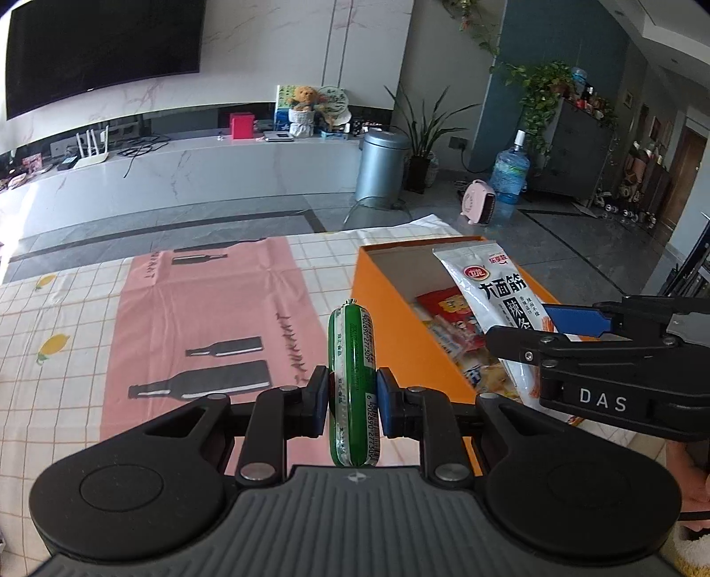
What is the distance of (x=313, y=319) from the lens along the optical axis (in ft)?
1.462

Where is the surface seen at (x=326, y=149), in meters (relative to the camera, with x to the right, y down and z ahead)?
(-0.158, -0.789, 1.648)

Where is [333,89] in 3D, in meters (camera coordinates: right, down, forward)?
(-0.133, -1.180, 1.625)

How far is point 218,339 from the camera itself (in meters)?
0.391

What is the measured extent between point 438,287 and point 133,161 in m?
1.553

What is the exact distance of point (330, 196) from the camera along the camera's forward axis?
1795 mm

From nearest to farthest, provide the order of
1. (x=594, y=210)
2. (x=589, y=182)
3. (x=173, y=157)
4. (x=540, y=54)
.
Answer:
(x=173, y=157) → (x=540, y=54) → (x=589, y=182) → (x=594, y=210)

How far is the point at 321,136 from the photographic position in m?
1.707

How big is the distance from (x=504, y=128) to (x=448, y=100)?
0.609m

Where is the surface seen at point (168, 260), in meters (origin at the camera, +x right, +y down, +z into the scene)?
(-0.317, -0.061, 0.494)

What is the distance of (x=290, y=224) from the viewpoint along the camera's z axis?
1492 millimetres

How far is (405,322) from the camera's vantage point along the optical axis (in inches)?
12.58

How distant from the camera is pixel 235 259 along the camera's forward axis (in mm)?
526

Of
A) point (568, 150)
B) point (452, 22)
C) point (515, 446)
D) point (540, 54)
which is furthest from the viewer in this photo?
point (568, 150)

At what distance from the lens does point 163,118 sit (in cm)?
139.6

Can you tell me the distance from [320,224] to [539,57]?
2.304 meters

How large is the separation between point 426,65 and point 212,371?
7.152ft

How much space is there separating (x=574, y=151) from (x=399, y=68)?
1763mm

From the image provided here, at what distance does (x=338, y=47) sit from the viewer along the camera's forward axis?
1481 mm

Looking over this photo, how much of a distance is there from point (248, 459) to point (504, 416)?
67 millimetres

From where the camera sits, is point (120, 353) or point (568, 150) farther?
point (568, 150)

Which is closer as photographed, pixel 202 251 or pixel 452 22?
pixel 202 251

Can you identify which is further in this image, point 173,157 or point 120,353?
point 173,157
